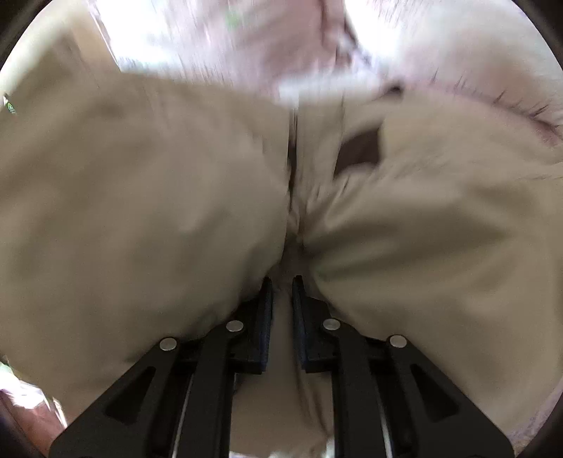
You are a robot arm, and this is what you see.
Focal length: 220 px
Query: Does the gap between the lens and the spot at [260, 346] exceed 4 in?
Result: No
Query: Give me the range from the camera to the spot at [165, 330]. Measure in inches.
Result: About 2.6 in
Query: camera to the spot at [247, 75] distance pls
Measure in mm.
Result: About 233 mm
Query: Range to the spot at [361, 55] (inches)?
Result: About 8.3 in
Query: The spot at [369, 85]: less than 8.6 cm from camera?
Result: No
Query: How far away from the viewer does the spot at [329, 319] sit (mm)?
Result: About 75 mm
